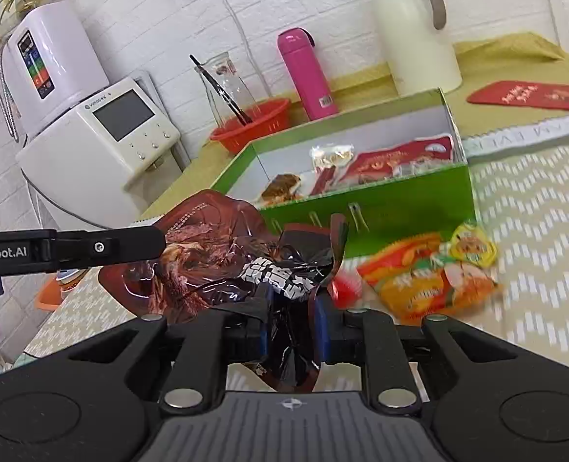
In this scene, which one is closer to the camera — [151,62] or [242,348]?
[242,348]

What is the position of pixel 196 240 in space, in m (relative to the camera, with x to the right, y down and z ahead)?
(-0.052, 0.006, 0.212)

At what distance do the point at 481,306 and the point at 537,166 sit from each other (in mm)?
183

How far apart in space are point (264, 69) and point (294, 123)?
0.480 feet

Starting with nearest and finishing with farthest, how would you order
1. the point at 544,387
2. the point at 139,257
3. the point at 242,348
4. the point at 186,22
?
1. the point at 544,387
2. the point at 242,348
3. the point at 139,257
4. the point at 186,22

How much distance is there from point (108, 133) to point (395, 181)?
69.8cm

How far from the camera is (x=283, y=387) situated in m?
0.125

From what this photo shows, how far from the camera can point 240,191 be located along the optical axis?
469mm

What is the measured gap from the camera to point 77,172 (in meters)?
0.802

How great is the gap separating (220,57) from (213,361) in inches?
26.92

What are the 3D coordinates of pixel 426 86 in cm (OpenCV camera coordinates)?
(25.0, -25.1, 57.2)

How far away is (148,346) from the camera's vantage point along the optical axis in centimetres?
7.5

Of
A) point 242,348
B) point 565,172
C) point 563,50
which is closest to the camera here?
point 242,348

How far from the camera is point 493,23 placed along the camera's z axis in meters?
0.549

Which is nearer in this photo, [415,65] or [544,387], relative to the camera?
[544,387]

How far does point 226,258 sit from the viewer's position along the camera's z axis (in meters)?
0.192

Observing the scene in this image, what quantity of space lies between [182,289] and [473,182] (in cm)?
28.9

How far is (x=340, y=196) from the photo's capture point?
28.0 cm

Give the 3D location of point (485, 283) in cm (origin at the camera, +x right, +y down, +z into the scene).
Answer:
(12.7, 3.6, 20.6)

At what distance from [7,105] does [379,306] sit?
0.938 metres

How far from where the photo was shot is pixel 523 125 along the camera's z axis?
36.4 centimetres

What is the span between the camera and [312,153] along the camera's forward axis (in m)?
0.489

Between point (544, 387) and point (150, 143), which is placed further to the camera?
point (150, 143)
